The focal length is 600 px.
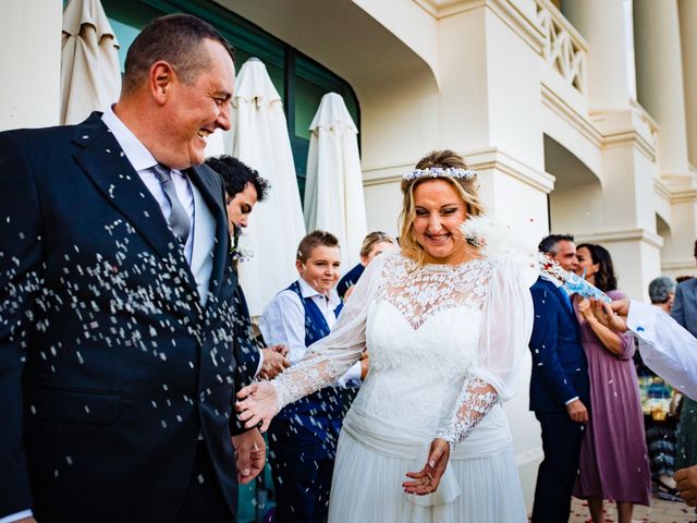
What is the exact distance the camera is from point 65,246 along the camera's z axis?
1.59 metres

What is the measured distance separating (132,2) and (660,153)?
13.5 metres

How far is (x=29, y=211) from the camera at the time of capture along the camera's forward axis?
1.53m

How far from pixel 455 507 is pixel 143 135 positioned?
189cm

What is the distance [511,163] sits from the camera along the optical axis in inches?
243

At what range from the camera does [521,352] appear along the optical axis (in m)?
2.54

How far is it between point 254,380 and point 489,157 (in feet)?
12.6

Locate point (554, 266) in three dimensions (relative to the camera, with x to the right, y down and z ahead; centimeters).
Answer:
(88, 2, 257)

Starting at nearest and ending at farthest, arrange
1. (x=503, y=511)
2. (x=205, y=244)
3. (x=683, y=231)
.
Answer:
1. (x=205, y=244)
2. (x=503, y=511)
3. (x=683, y=231)

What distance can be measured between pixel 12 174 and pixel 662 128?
15.8 meters

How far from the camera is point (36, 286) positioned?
1.55 m

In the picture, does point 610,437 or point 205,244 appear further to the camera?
point 610,437

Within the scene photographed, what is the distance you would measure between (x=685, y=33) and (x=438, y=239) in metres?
18.2

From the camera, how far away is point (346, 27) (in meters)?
5.58

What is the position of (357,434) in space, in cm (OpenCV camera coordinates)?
(4, 77, 270)

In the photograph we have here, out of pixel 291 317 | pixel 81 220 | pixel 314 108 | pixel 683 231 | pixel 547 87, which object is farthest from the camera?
pixel 683 231

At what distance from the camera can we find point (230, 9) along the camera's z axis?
206 inches

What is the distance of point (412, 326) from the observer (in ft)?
8.86

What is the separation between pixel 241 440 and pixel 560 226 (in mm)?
9466

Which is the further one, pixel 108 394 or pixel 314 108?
pixel 314 108

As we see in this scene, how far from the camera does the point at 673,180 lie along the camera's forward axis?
1452 centimetres

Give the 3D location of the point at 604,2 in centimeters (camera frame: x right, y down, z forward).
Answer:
(440, -444, 1034)

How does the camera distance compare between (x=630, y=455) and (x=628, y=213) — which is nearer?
(x=630, y=455)
